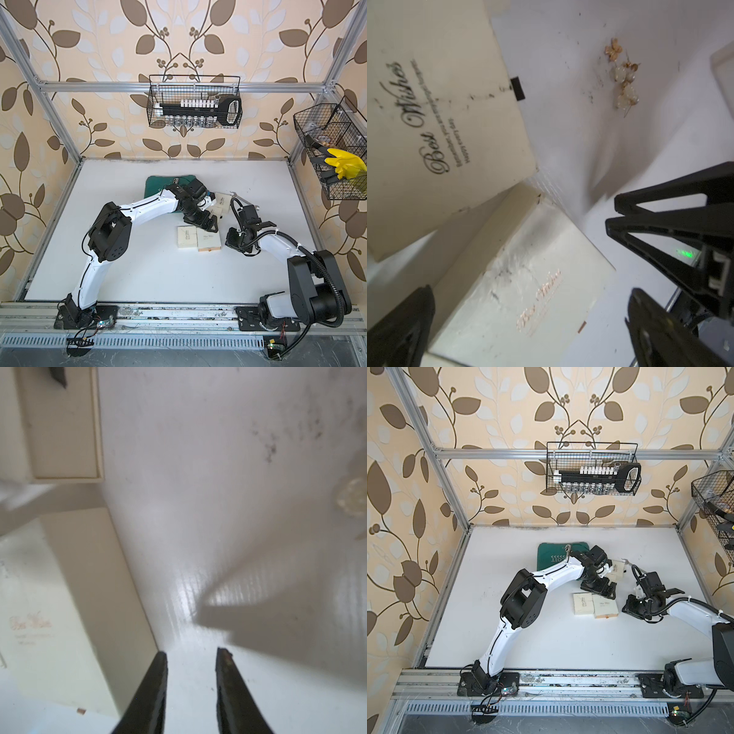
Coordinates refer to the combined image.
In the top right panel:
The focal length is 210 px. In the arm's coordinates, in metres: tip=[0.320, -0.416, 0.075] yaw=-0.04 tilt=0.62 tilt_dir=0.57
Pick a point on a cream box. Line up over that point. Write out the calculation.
Cream box: pixel (522, 286)
Spot straight below the gripper: (513, 278)
Offset right in the image ≈ 0.006 m
Offset up in the image ≈ -0.007 m
Image right, in the arm's axes = (cos(yaw), sin(yaw)) = (cos(-0.04), sin(-0.04)) = (0.999, -0.040)
Image up, in the arm's axes = (-sin(yaw), cos(yaw)) = (0.040, 0.999)
Move = offset right × image right + offset up × image up = 0.006 × (0.999, -0.040) + (-0.007) × (0.040, 0.999) = (0.006, -0.007) m
New position = tip + move = (0.320, -0.416) + (0.006, -0.007) = (0.326, -0.423) m
Length of the move = √(0.006² + (-0.007)²) = 0.009 m
Already lined up (within 0.02 m)? 0.009 < 0.02, so yes
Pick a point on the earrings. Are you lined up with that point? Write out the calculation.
Earrings: pixel (623, 79)
Spot straight below the gripper: (513, 278)
Offset right in the image ≈ 0.109 m
Offset up in the image ≈ 0.116 m
Image right, in the arm's axes = (cos(yaw), sin(yaw)) = (cos(-0.04), sin(-0.04)) = (0.999, -0.040)
Image up, in the arm's axes = (-sin(yaw), cos(yaw)) = (0.040, 0.999)
Move = offset right × image right + offset up × image up = 0.109 × (0.999, -0.040) + 0.116 × (0.040, 0.999) = (0.114, 0.112) m
New position = tip + move = (0.320, -0.416) + (0.114, 0.112) = (0.434, -0.304) m
Length of the move = √(0.114² + 0.112²) = 0.160 m
Lined up (within 0.02 m)? 0.160 ≥ 0.02, so no
